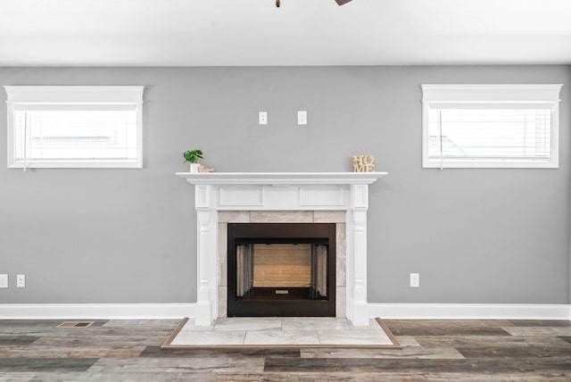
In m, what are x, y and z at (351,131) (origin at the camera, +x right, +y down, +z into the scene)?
(0.60, -0.53, 3.80)

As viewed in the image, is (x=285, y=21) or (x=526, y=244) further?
(x=526, y=244)

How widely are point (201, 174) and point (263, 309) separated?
1306 mm

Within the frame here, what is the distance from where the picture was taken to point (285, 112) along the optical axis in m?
3.80

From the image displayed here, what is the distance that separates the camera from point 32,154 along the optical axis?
12.5ft

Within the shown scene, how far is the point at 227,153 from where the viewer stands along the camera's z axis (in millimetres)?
3801

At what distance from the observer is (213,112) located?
3805 mm

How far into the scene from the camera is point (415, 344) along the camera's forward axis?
3.14 metres

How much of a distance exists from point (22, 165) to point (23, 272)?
3.15ft

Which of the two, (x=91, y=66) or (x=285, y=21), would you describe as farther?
(x=91, y=66)

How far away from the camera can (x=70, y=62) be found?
144 inches

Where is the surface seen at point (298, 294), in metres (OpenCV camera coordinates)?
(0.12, 0.94, 3.80)

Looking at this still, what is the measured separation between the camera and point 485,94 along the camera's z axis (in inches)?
148

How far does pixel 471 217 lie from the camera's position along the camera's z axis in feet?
12.4

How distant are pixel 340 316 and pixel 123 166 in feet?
7.70

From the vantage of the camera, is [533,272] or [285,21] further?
[533,272]

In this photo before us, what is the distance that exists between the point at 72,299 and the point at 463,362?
3256 mm

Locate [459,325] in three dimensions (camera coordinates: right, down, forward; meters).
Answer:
(1.47, 1.14, 3.58)

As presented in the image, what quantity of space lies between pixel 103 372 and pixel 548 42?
12.9 ft

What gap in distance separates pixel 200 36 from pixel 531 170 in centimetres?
307

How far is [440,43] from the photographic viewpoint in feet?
10.7
